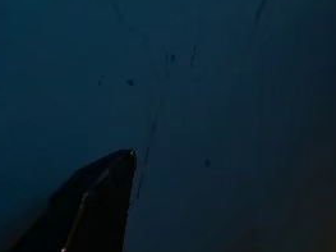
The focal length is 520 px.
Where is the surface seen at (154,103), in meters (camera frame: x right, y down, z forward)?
(-0.003, -0.006, 0.133)

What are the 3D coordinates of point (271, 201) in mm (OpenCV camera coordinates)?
(38, 28, 189)

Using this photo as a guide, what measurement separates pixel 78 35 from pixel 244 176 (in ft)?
0.273

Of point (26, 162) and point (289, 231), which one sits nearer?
point (26, 162)

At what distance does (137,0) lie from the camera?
0.118 m

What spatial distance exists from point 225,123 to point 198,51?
0.028 m

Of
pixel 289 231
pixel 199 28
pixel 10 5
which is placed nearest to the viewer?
pixel 10 5

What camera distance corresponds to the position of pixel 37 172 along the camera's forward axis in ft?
0.375

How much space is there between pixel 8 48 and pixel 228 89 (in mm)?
68

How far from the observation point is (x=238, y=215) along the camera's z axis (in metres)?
0.177

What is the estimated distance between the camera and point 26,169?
112mm

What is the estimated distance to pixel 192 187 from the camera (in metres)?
0.155

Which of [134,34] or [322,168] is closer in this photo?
[134,34]

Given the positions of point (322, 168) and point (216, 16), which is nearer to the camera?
point (216, 16)

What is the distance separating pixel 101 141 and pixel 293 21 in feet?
0.249

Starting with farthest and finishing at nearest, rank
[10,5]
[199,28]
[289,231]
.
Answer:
[289,231]
[199,28]
[10,5]

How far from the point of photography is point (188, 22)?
13.1 centimetres

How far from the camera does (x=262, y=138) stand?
0.172 m

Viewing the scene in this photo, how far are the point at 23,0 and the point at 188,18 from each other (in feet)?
0.143

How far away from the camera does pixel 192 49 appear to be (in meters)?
0.136

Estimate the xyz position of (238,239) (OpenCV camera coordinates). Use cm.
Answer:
(2.5, 3.9, 18.2)

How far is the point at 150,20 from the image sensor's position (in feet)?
0.401
